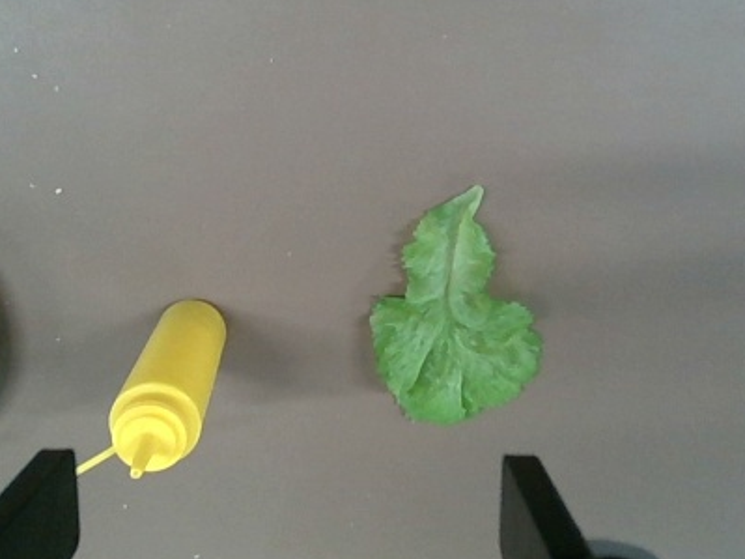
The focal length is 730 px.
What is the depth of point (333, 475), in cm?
53.5
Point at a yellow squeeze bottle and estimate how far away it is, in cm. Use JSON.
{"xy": [155, 419], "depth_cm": 35.8}
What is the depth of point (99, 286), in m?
0.50
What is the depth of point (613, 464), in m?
0.54
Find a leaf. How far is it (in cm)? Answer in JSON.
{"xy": [458, 352], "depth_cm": 50.3}
